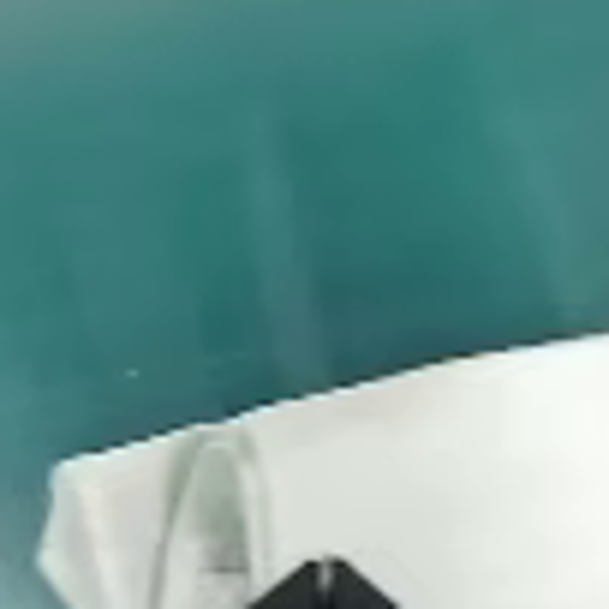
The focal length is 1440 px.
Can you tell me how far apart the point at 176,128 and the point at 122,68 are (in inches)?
1.20

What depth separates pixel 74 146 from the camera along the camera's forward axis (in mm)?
523

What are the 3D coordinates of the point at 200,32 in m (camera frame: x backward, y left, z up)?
(-0.544, 0.039, 0.102)

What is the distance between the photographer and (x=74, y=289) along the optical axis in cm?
50.7

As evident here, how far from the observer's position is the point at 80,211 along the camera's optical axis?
0.516 m

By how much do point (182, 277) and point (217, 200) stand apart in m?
0.033

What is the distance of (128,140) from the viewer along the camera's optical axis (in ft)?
1.728

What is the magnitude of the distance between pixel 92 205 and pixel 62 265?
0.025m

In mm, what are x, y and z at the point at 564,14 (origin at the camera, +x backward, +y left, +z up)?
(-577, -104, 116)

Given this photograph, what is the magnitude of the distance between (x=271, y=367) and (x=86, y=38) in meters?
0.142

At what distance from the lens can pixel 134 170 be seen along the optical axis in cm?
52.3

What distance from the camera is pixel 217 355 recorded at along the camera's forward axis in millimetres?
505

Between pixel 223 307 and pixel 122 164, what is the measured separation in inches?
2.56

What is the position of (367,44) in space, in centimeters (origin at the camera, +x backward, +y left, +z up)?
(-55.2, -2.4, 9.9)

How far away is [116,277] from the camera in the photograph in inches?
20.06

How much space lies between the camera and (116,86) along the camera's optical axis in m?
0.533

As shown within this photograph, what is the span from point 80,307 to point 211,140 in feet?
0.262

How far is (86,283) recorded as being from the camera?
1.668ft
